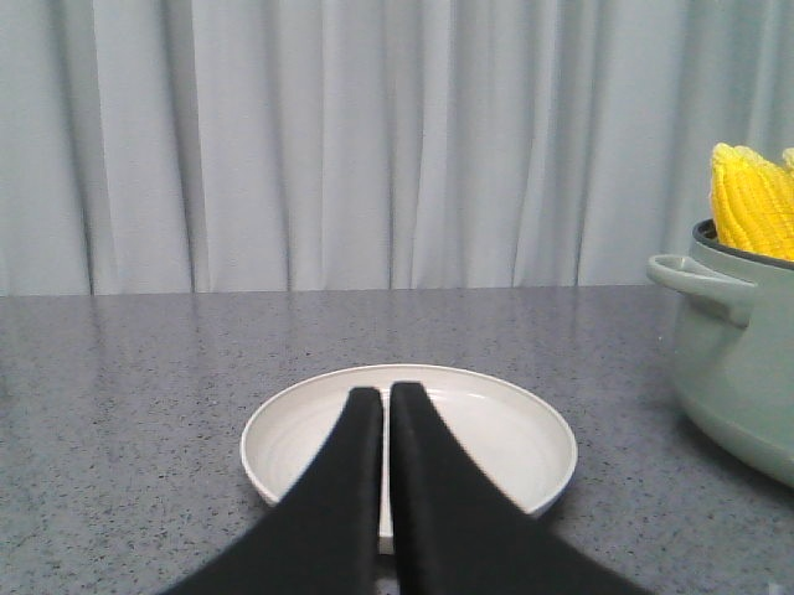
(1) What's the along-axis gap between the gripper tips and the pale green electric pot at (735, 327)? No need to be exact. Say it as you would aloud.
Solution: twenty-one centimetres
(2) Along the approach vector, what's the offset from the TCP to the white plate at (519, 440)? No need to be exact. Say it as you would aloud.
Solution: twenty-two centimetres
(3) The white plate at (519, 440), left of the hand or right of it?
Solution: right
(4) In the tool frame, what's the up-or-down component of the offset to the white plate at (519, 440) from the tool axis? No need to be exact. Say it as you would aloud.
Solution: seventeen centimetres down
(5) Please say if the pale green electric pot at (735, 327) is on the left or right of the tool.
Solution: right
